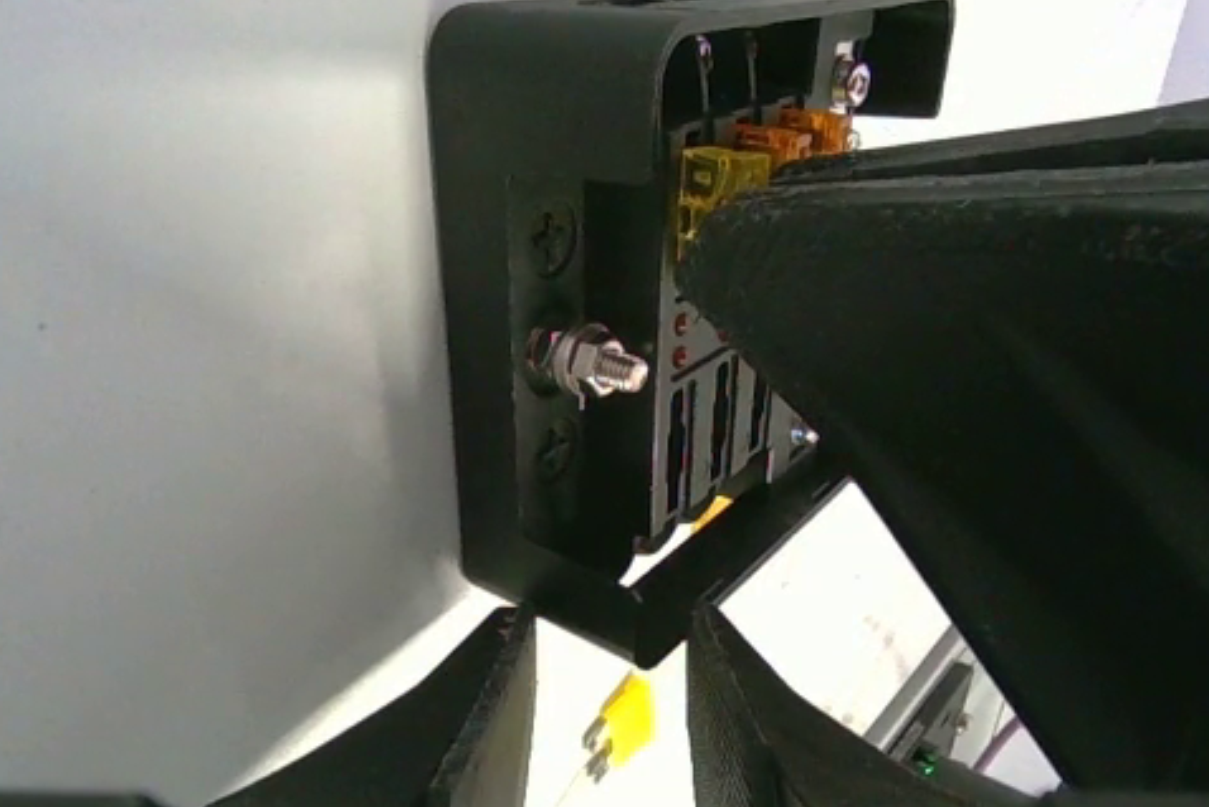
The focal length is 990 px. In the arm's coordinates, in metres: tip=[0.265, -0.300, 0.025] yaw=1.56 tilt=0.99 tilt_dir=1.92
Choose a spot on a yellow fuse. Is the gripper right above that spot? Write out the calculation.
Yellow fuse: pixel (714, 175)
Going straight down, the gripper lands at: (568, 616)
Offset right in the image ≈ 0.015 m
Offset up in the image ≈ 0.063 m
Image right, in the arm's axes = (cos(yaw), sin(yaw)) = (cos(1.56), sin(1.56)) = (0.011, 1.000)
Image up, in the arm's axes = (-sin(yaw), cos(yaw)) = (-1.000, 0.011)
Move = offset right × image right + offset up × image up = 0.015 × (0.011, 1.000) + 0.063 × (-1.000, 0.011) = (-0.063, 0.016) m
New position = tip + move = (0.265, -0.300) + (-0.063, 0.016) = (0.202, -0.284) m
Length of the move = √((-0.063)² + 0.016²) = 0.065 m
Lined up (within 0.02 m)? 0.065 ≥ 0.02, so no
